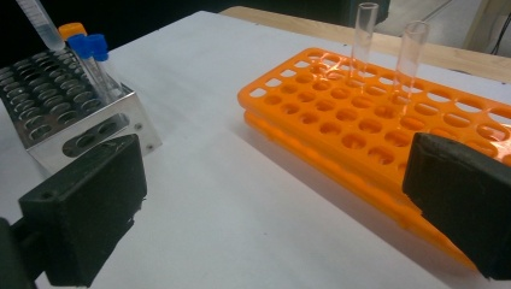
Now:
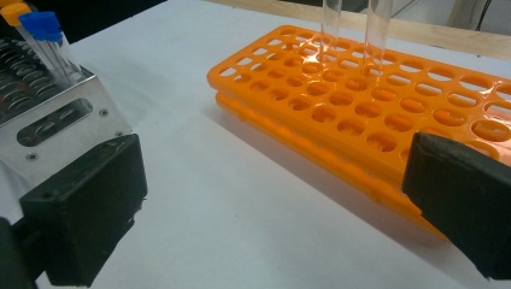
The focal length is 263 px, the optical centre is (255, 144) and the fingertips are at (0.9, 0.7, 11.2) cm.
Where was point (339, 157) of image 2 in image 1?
[366, 182]
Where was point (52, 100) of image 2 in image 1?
[96, 114]
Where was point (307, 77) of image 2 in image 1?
[336, 102]
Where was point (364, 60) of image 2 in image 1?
[393, 88]
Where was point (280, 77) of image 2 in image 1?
[308, 100]
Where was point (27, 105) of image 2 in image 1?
[73, 118]
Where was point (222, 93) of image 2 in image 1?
[250, 112]
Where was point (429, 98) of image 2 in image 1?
[458, 129]
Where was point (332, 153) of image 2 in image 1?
[359, 178]
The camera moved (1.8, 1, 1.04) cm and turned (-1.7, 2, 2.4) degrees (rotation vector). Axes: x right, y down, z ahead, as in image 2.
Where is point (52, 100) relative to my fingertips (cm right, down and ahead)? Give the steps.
In image 1: (96, 114)
Lens distortion: small
Without the rotation = (96, 114) rotated by (1.7, -2, -2.4) degrees = (81, 112)
Parallax in x = 81 - 52 = 29 px
Pixels from centre = 81 - 255 = -174 px
Depth = (focal length × move right - pixels from centre × move ahead) / parallax = (263 × 1.8 - (-174) × 1.04) / 29 = (473.4 - (-180.96)) / 29 = 654.36 / 29 = 22.6 cm
Right of the camera ≈ -17.6 cm
Down from the camera ≈ -3.8 cm
From the fingertips = (right, down, depth) - fingertips = (-17.6, -3.8, 22.6) - (0.9, 0.7, 11.2) = (-18.5, -4.5, 11.4) cm
If I closed now, would that point be between the fingertips? no
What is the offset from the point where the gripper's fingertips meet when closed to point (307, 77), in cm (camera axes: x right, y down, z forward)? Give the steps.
In image 1: (336, 102)
Lens distortion: small
Without the rotation = (336, 102) rotated by (1.7, -2, -2.4) degrees = (324, 91)
Parallax in x = 324 - 307 = 17 px
Pixels from centre = 324 - 255 = 69 px
Depth = (focal length × move right - pixels from centre × move ahead) / parallax = (263 × 1.8 - 69 × 1.04) / 17 = (473.4 - 71.76) / 17 = 401.64 / 17 = 23.6 cm
Right of the camera = (x - centre x) × depth / focal length = (307 - 255) × 23.6 / 263 = 4.7 cm
Down from the camera = (y - centre y) × depth / focal length = (77 - 144) × 23.6 / 263 = -6.0 cm
From the fingertips = (right, down, depth) - fingertips = (4.7, -6.0, 23.6) - (0.9, 0.7, 11.2) = (3.8, -6.7, 12.4) cm
If I closed now, would that point be between the fingertips? no
